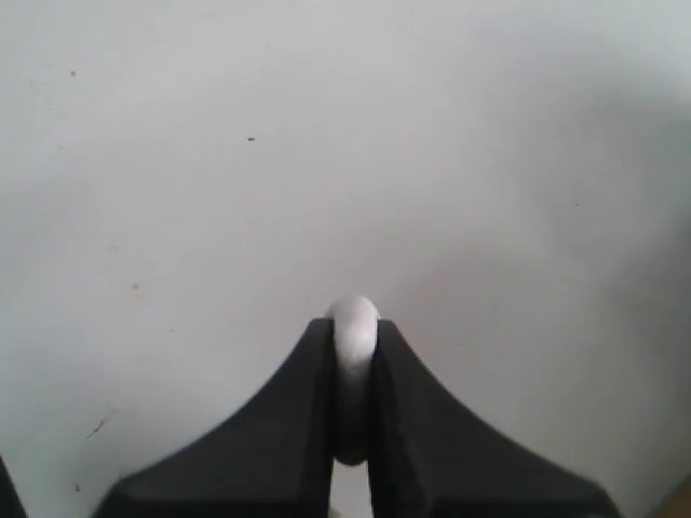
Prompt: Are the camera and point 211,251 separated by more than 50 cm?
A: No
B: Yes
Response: A

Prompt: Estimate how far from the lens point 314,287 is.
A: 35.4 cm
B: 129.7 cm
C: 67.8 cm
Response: A

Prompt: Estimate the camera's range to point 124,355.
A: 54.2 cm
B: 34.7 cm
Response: B

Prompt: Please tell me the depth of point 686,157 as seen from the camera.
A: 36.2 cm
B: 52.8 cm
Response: A

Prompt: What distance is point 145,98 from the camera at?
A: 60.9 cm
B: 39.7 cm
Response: B

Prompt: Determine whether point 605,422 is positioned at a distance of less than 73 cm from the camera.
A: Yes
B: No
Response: A

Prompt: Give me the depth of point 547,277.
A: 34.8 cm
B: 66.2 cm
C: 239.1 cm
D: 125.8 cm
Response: A

